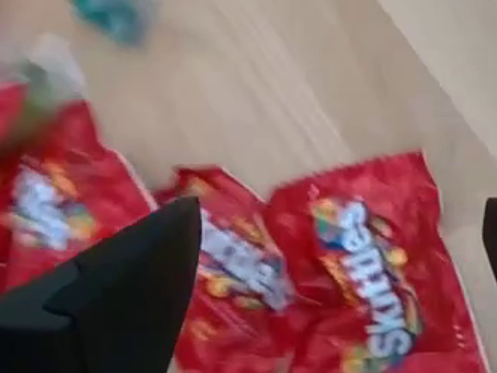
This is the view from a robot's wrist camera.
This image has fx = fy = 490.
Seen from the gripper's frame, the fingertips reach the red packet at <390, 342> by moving 2.1cm right, 7.1cm down and 3.4cm forward.
